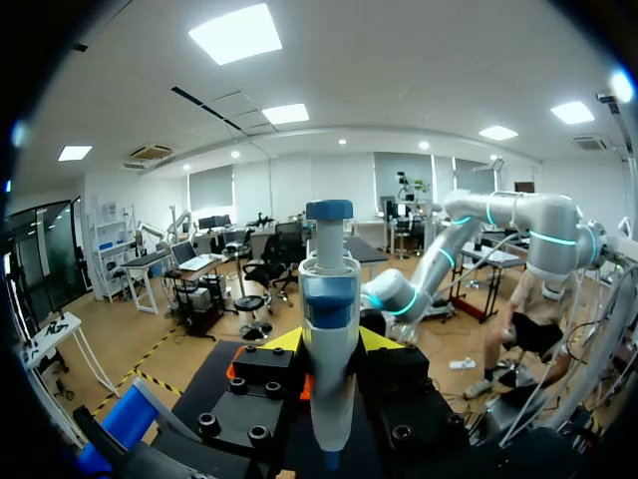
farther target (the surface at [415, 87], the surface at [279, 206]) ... surface at [279, 206]
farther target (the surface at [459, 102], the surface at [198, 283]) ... surface at [198, 283]
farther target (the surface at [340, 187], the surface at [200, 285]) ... surface at [340, 187]
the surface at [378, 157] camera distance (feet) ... 16
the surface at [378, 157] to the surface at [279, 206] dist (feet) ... 9
